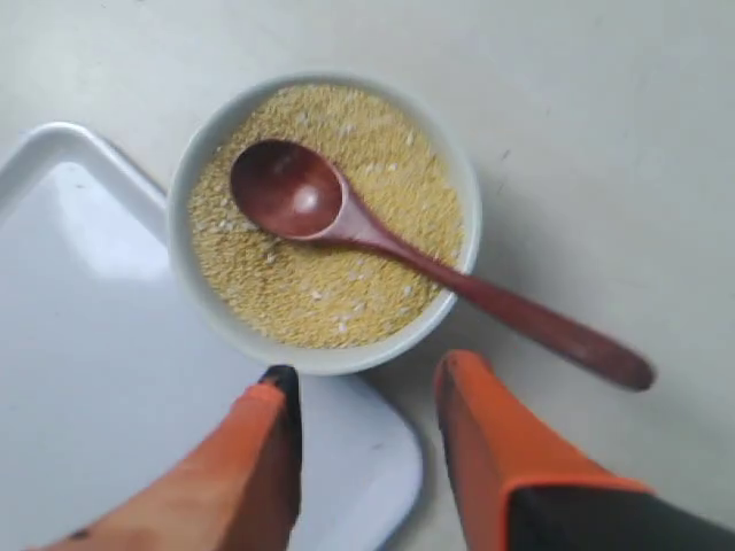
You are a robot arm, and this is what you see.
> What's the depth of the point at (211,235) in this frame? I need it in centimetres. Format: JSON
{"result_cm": 23.4}
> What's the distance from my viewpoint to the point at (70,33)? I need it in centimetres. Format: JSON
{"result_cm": 30.4}
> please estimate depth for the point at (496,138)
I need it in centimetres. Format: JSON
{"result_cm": 27.3}
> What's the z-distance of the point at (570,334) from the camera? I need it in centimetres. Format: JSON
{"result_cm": 19.5}
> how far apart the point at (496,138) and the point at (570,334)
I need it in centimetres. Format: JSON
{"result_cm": 11.5}
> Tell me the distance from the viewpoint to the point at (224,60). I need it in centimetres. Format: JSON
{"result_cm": 29.4}
